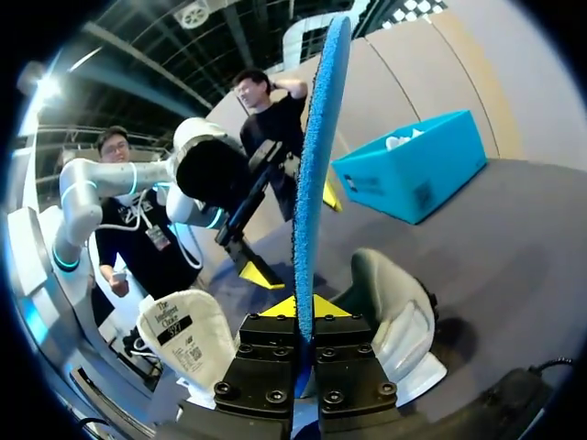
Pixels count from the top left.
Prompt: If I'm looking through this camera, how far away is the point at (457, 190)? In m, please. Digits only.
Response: 0.304

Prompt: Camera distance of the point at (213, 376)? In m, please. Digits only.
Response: 0.107

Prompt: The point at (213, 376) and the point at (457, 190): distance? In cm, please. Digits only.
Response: 47.5

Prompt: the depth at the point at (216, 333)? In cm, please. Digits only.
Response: 11.9

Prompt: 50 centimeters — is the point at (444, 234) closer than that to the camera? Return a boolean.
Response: True

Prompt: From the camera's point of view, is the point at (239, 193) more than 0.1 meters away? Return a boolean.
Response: True

